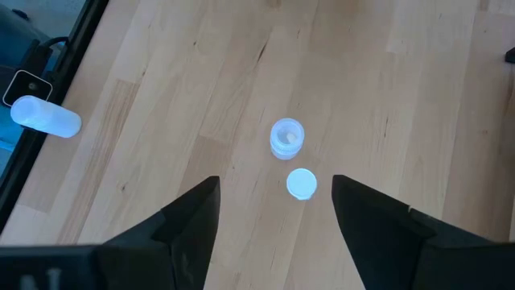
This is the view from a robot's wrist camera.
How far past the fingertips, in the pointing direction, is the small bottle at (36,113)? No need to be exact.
17 cm
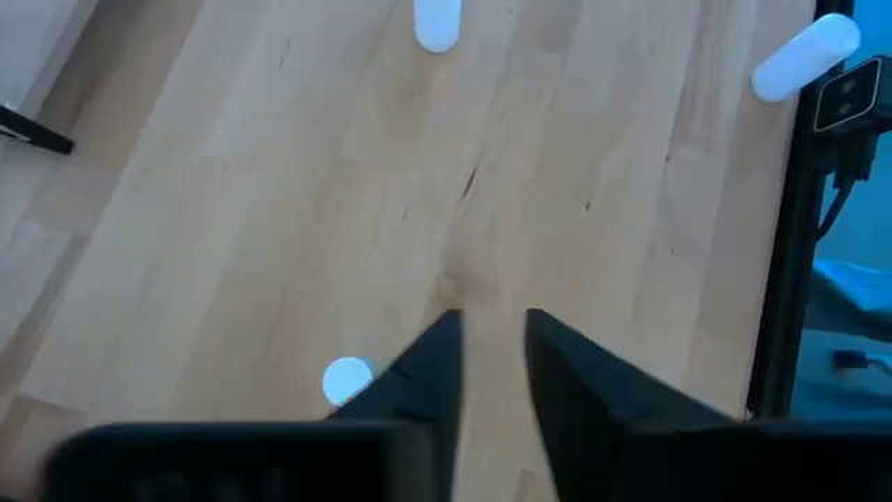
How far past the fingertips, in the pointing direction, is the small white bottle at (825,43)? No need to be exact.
24 cm
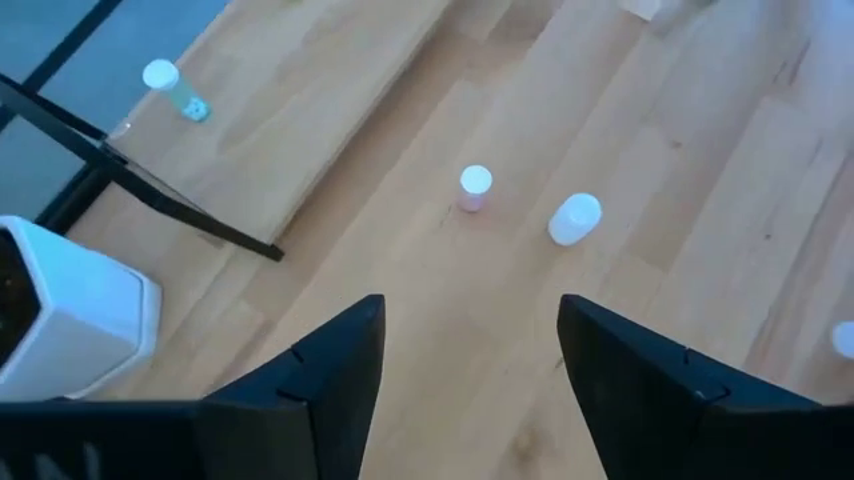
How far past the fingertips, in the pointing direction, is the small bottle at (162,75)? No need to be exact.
29 cm
